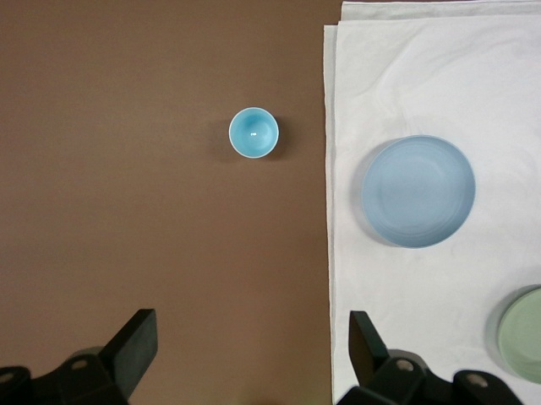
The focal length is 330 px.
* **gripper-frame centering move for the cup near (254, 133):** left 2.4 cm, up 15.2 cm
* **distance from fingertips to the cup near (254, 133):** 45.0 cm
